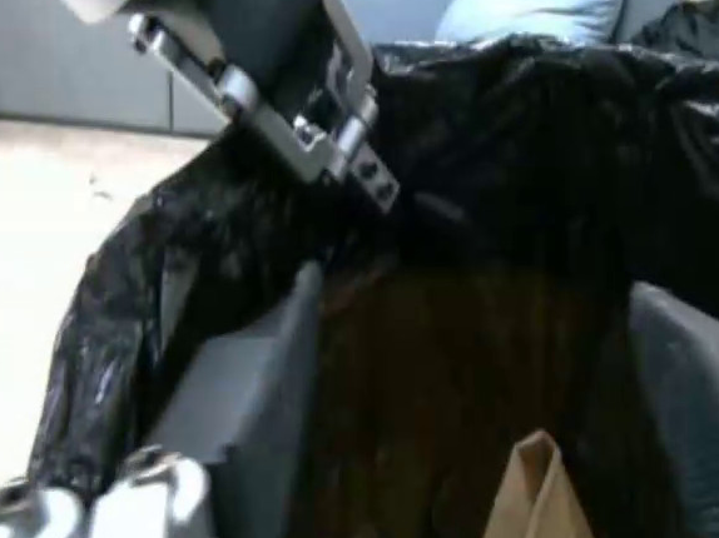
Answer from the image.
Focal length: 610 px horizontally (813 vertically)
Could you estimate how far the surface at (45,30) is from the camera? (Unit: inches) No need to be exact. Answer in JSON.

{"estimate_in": 69}

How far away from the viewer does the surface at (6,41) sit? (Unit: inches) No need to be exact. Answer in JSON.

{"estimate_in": 69}

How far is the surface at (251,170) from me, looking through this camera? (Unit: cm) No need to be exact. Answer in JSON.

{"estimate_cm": 19}

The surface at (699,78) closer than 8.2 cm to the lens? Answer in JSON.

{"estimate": false}

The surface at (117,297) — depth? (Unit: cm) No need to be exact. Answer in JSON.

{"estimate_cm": 16}

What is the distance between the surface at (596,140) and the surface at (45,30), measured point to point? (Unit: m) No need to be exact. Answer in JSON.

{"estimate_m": 1.83}

